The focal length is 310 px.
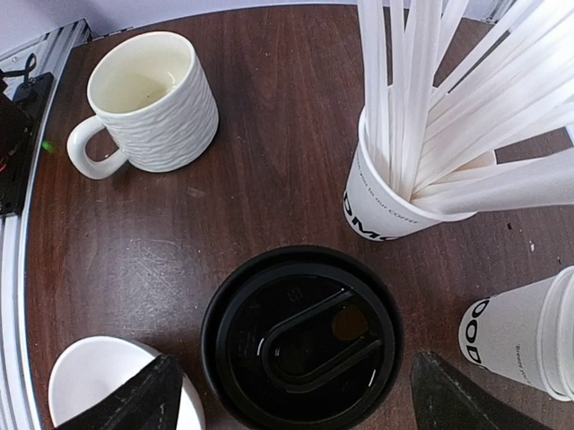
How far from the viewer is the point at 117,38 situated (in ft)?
1.038

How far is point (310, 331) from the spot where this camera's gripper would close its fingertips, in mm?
24

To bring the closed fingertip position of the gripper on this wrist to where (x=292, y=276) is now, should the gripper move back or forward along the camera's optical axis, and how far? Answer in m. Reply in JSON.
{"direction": "forward", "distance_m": 0.028}

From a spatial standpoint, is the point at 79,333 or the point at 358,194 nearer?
the point at 358,194

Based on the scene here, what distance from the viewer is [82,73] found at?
11.70 inches

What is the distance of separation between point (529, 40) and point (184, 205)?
269 millimetres

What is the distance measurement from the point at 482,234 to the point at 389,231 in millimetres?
132

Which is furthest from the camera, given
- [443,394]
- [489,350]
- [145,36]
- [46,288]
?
[46,288]

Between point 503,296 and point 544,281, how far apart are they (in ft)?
0.158

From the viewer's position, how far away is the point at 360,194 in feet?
0.604

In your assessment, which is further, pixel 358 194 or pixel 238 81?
pixel 238 81

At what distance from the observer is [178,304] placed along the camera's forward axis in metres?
0.226

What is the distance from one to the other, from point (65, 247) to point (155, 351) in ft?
0.507

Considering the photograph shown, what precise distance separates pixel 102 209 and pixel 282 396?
235 mm

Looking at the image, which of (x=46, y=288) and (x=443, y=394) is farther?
(x=46, y=288)

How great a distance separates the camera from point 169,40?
0.667 ft

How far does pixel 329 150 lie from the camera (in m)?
0.273

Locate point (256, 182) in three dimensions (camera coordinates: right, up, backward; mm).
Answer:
(-31, 26, -260)

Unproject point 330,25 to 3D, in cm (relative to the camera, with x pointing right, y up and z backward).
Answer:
(4.9, 23.4, -32.9)

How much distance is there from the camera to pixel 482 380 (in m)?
0.213

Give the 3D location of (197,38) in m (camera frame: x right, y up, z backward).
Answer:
(-0.113, 0.211, -0.314)

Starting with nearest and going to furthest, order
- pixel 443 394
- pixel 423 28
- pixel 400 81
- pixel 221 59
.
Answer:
pixel 443 394 → pixel 423 28 → pixel 400 81 → pixel 221 59

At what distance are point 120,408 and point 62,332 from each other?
23.3 centimetres

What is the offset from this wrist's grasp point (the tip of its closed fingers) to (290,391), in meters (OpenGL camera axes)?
(-0.002, -0.016, -0.014)

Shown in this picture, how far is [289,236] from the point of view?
0.809 feet

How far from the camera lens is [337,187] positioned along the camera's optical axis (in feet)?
0.860

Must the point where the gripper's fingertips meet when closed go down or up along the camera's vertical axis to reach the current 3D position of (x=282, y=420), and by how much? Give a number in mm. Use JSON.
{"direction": "down", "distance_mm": 29}
